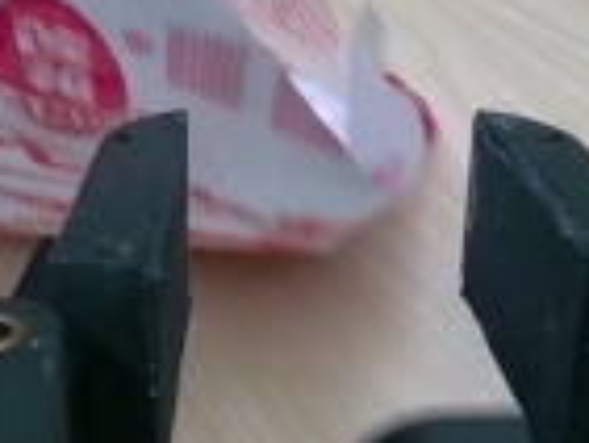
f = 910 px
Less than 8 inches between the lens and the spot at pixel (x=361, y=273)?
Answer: no
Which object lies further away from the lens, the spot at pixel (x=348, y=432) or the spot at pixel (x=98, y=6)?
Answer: the spot at pixel (x=348, y=432)
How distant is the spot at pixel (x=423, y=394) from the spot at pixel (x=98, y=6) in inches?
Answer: 5.0 inches
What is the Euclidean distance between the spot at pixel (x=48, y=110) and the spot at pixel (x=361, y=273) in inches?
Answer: 4.4 inches
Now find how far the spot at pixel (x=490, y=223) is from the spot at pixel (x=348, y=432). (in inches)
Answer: 5.2 inches
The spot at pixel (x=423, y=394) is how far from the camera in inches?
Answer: 8.8 inches
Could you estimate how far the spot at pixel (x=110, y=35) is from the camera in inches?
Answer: 5.8 inches
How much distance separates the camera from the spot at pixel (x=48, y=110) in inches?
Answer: 6.3 inches
